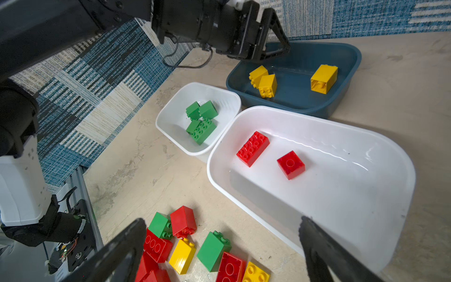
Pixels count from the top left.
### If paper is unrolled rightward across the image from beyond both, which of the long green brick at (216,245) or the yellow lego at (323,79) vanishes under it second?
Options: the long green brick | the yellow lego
the yellow lego

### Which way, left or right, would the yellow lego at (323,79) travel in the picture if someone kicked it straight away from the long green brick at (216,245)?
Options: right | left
right

